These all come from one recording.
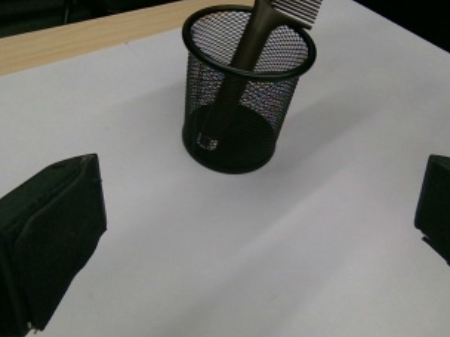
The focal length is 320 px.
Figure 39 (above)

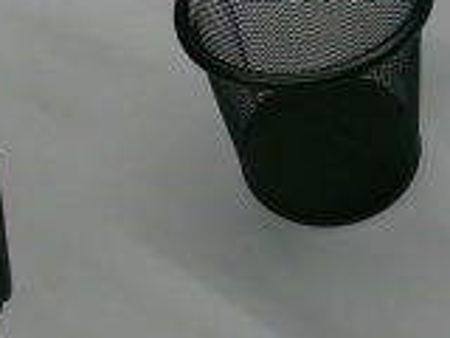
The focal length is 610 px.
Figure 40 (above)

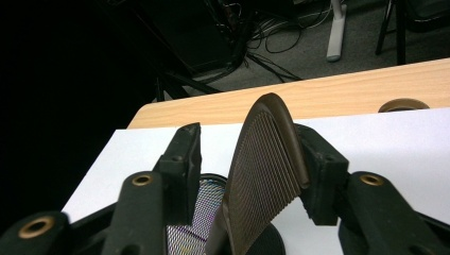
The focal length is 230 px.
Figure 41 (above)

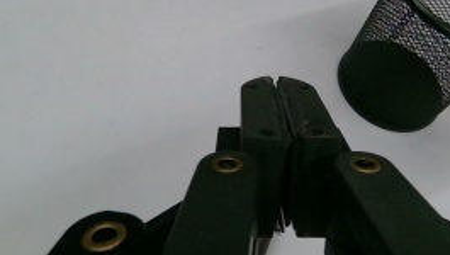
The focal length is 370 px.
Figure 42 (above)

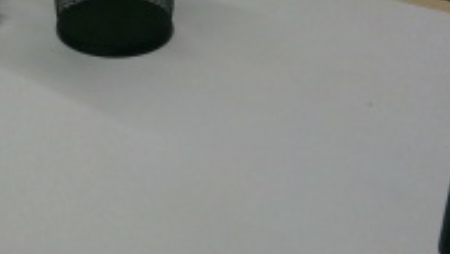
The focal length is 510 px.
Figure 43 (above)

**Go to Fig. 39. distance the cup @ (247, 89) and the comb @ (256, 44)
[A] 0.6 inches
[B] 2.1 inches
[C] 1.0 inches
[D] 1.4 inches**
[B]

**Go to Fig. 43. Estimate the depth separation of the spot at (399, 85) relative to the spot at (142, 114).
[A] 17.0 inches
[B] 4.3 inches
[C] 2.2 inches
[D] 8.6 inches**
[C]

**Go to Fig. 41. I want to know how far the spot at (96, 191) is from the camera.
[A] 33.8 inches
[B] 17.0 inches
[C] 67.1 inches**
[B]

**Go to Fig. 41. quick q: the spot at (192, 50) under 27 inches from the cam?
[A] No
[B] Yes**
[A]

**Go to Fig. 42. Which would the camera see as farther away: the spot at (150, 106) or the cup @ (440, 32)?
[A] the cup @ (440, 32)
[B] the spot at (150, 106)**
[B]

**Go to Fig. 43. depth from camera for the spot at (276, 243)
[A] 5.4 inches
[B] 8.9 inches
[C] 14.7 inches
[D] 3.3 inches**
[B]

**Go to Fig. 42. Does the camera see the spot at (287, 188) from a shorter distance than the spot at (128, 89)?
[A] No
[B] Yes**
[B]

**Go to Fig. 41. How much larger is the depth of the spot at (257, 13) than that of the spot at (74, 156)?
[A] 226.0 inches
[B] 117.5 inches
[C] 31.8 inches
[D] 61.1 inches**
[C]

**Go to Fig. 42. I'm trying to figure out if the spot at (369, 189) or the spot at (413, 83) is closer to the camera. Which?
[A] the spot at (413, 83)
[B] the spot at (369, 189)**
[B]

